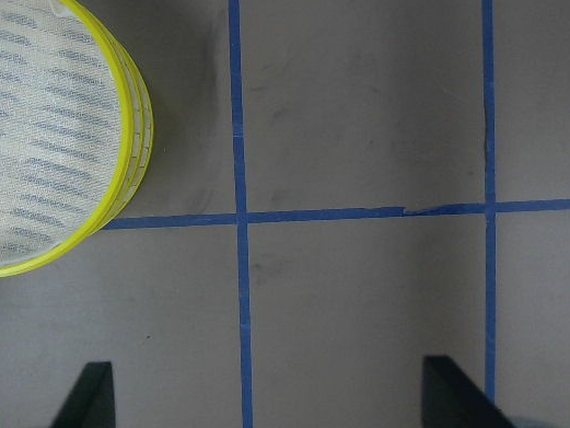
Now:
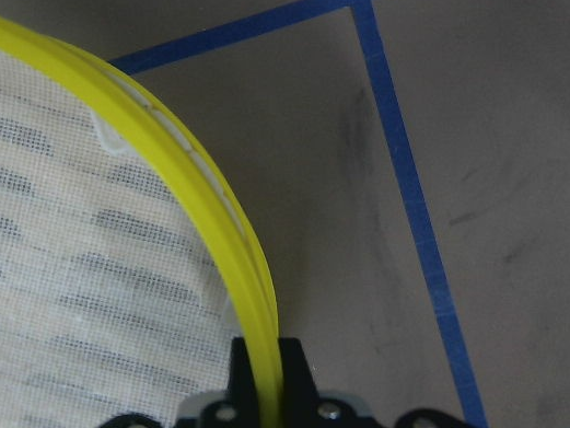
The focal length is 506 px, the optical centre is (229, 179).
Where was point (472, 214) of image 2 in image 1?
[263, 87]
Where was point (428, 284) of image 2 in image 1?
[233, 118]
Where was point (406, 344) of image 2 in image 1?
[214, 147]
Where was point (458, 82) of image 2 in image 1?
[271, 19]
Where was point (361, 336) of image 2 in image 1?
[192, 138]
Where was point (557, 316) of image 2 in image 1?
[293, 151]
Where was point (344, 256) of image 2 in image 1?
[193, 94]
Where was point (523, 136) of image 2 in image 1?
[296, 54]
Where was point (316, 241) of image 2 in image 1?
[181, 82]
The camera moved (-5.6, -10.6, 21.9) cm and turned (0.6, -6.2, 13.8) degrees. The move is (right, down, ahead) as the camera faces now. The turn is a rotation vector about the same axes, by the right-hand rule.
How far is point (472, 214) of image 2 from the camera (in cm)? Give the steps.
In image 1: (263, 87)
Lens distortion: small
Without the rotation = (263, 87) rotated by (-0.6, 6.2, -13.8) degrees = (295, 79)
Shift in x = 295 - 472 = -177 px
Pixels from centre = 295 - 229 = 66 px
Depth = (focal length * move right - pixels from centre * move ahead) / shift = (506 * (-5.6) - 66 * 21.9) / (-177) = (-2833.6 - 1445.4) / (-177) = -4279 / (-177) = 24.2 cm
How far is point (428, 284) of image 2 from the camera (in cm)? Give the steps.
In image 1: (233, 118)
Lens distortion: small
Without the rotation = (233, 118) rotated by (-0.6, 6.2, -13.8) degrees = (273, 117)
Shift in y = 117 - 284 = -167 px
Pixels from centre = 117 - 179 = -62 px
Depth = (focal length * move down - pixels from centre * move ahead) / shift = (506 * (-10.6) - (-62) * 21.9) / (-167) = (-5363.6 - (-1357.8)) / (-167) = -4005.8 / (-167) = 24.0 cm
